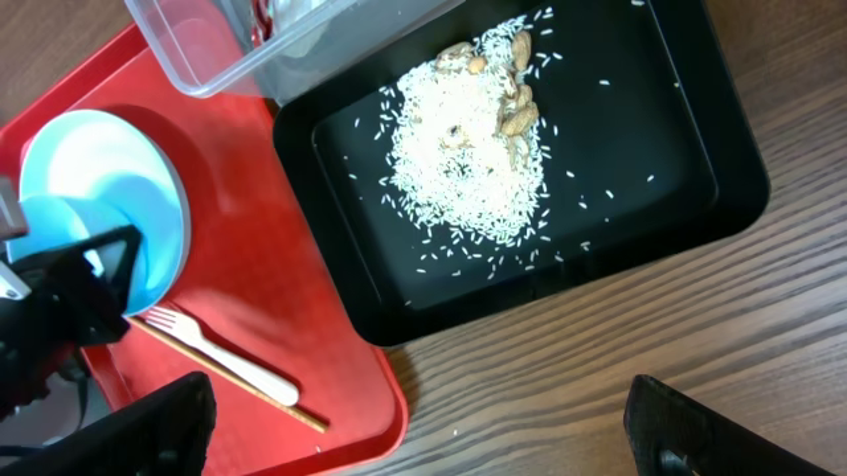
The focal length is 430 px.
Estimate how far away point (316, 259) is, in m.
0.351
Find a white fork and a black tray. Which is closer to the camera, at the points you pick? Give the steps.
White fork: at (166, 319), depth ≈ 39.5 cm
Black tray: at (657, 124), depth ≈ 27.4 cm
Comparison: 27.4 < 39.5
Answer: black tray
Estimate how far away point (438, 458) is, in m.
0.356
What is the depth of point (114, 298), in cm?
29.9
